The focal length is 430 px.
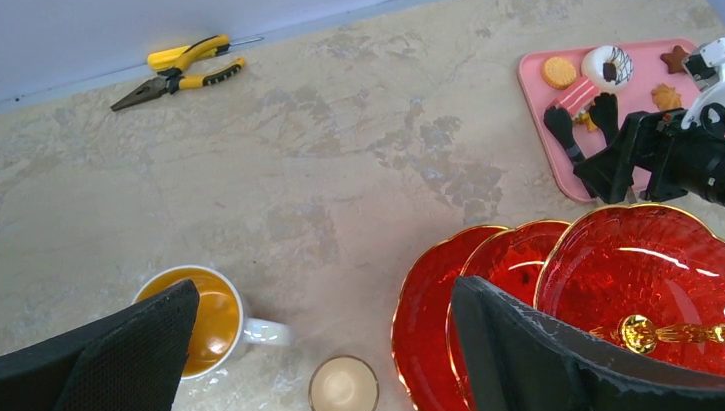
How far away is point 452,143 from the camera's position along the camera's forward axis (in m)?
0.55

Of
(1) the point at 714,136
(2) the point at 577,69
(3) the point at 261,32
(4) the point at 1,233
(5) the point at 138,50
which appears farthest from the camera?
(2) the point at 577,69

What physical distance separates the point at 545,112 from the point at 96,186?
1.819 feet

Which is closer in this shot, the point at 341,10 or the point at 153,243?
the point at 153,243

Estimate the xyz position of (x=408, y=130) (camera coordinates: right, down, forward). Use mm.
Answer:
(58, -94, 545)

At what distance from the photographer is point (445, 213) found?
51.7 centimetres

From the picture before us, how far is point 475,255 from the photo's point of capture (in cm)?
35.4

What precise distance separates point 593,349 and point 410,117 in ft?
1.60

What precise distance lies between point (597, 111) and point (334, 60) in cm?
35.0

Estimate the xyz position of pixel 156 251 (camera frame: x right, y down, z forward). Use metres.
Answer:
(-0.220, 0.049, 0.452)

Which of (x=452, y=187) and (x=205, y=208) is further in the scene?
(x=452, y=187)

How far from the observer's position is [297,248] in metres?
0.48

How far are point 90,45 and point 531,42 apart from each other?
0.57 meters

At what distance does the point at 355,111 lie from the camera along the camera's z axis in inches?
21.36

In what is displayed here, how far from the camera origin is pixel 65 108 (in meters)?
0.49

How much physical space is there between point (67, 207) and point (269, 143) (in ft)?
0.75

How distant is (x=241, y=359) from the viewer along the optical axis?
43.1 cm

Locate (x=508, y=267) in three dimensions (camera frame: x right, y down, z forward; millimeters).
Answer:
(125, 53, 371)

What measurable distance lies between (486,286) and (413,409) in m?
0.36

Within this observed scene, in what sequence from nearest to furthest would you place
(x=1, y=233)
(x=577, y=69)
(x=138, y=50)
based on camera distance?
(x=1, y=233)
(x=138, y=50)
(x=577, y=69)

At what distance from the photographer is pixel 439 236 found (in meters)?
0.51

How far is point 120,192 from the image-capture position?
466 millimetres
